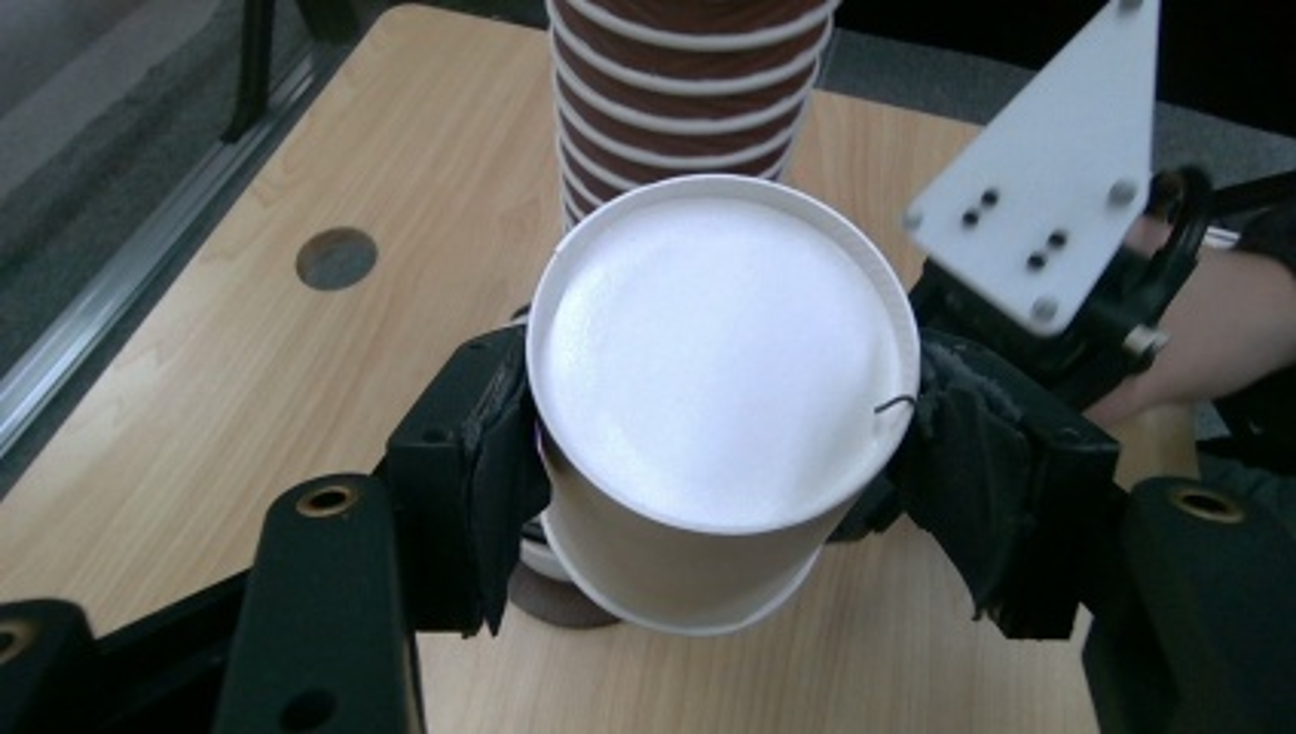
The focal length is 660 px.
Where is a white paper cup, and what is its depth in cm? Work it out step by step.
Position in the image: (722, 331)
Endpoints: (543, 421), (914, 383)
Size in pixels = sqrt((914 - 543)^2 + (421 - 383)^2) = 373 px
Real size ≈ 5.0 cm
Depth = focal length * real size / size in pixels = 660 * 5.0 / 373 = 8.8 cm
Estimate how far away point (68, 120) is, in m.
1.366
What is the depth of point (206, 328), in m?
0.386
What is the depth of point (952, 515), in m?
0.087
